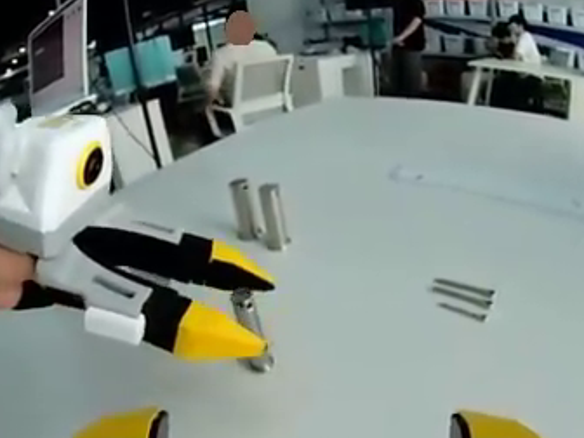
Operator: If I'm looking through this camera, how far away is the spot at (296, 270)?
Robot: 0.337 metres
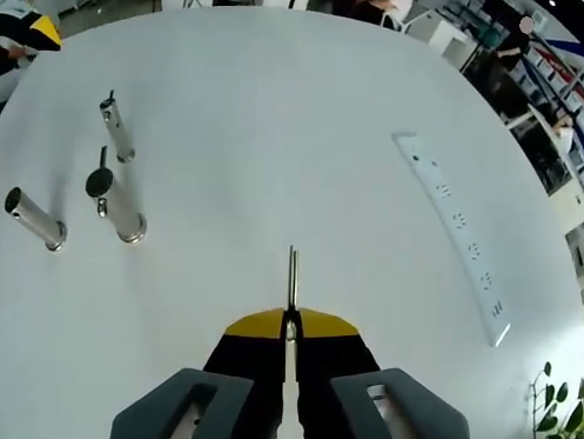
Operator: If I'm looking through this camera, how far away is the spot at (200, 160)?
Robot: 0.205 metres
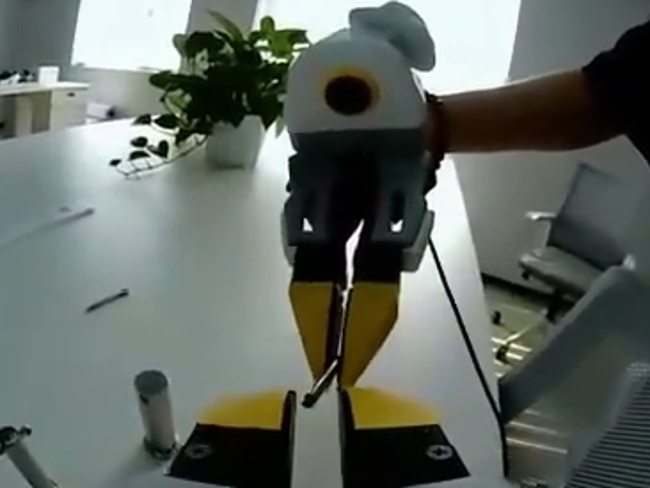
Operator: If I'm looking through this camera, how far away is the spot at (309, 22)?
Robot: 2.386 metres
